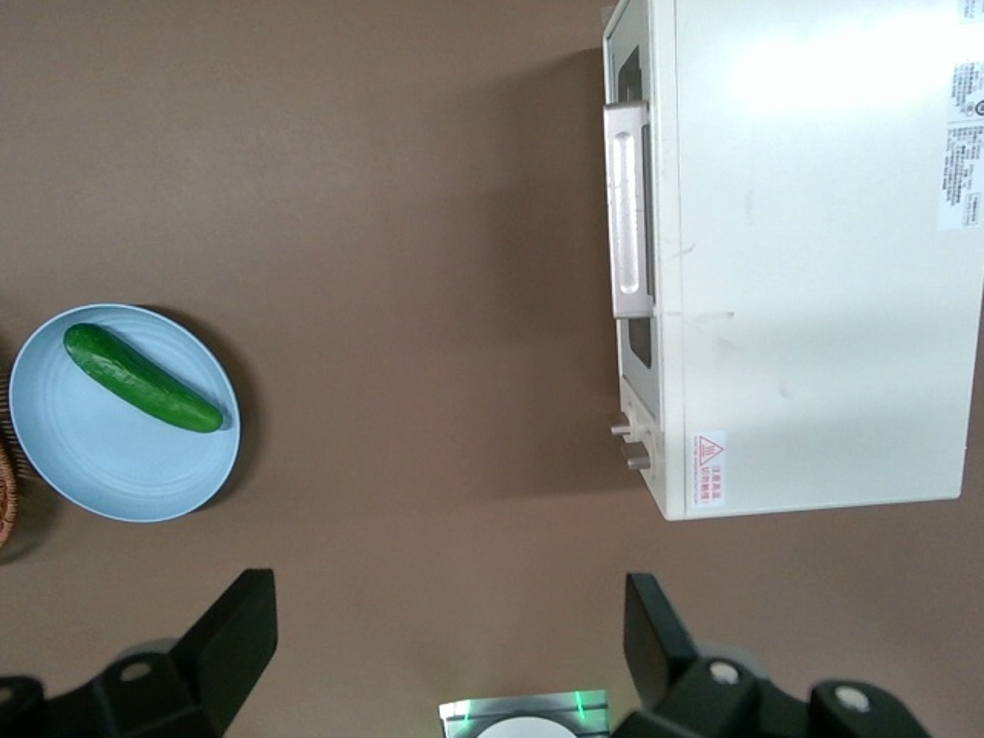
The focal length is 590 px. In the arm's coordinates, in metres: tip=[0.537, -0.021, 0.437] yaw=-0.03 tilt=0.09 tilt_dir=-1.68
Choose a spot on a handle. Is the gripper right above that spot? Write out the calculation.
Handle: pixel (628, 206)
Spot straight below the gripper: (493, 327)
Gap right in the image ≈ 0.089 m
Gap up in the image ≈ 0.103 m
Image right, in the arm's axes = (cos(yaw), sin(yaw)) = (cos(-0.03), sin(-0.03)) = (1.000, -0.030)
Image up, in the arm's axes = (-sin(yaw), cos(yaw)) = (0.030, 1.000)
Move = gap right * image right + gap up * image up = 0.089 * (1.000, -0.030) + 0.103 * (0.030, 1.000) = (0.092, 0.100) m
New position = tip + move = (0.537, -0.021) + (0.092, 0.100) = (0.629, 0.079) m
Distance to move = sqrt(0.092^2 + 0.100^2) = 0.136 m
Lined up (within 0.02 m)? 0.136 >= 0.02, so no
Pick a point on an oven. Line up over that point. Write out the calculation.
Oven: pixel (817, 245)
Spot straight below the gripper: (493, 327)
Gap right in the image ≈ 0.202 m
Gap up in the image ≈ 0.078 m
Image right, in the arm's axes = (cos(yaw), sin(yaw)) = (cos(-0.03), sin(-0.03)) = (1.000, -0.030)
Image up, in the arm's axes = (-sin(yaw), cos(yaw)) = (0.030, 1.000)
Move = gap right * image right + gap up * image up = 0.202 * (1.000, -0.030) + 0.078 * (0.030, 1.000) = (0.204, 0.072) m
New position = tip + move = (0.537, -0.021) + (0.204, 0.072) = (0.741, 0.051) m
Distance to move = sqrt(0.204^2 + 0.072^2) = 0.216 m
Lined up to begin with (within 0.02 m)? 0.216 >= 0.02, so no
